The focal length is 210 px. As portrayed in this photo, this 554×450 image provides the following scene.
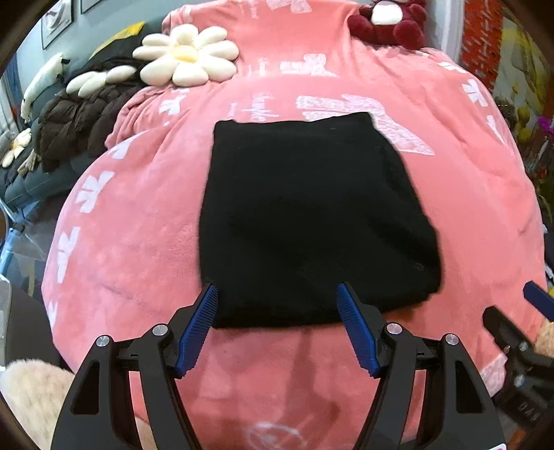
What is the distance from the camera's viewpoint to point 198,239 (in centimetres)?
16.1

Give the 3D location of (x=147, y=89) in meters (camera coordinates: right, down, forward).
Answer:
(-0.491, -0.531, 0.566)

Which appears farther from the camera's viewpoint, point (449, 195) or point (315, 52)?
point (315, 52)

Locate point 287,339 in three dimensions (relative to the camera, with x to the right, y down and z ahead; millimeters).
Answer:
(7, 83, 150)

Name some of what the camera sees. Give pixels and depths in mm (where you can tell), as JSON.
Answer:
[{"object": "maroon plush toy", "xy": [384, 20]}, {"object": "daisy cushion", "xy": [187, 60], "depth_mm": 642}, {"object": "dark puffer jacket", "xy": [76, 117]}, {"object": "pink butterfly blanket", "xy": [138, 215], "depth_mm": 251}, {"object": "black folded garment", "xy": [311, 221], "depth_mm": 164}]

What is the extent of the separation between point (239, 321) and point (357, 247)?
0.10 metres

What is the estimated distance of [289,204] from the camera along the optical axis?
0.17m

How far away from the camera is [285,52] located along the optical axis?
75.3 cm

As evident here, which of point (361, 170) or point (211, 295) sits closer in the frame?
point (211, 295)

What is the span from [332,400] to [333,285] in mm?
91

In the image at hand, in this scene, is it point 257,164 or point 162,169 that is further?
point 162,169

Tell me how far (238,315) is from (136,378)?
0.13 metres

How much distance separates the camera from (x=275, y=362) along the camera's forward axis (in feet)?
0.46

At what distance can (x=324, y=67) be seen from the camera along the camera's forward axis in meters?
0.72

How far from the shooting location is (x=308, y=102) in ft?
1.28

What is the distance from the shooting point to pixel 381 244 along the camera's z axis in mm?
156

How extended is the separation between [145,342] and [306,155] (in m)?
0.20

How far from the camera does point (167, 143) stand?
36.4 cm
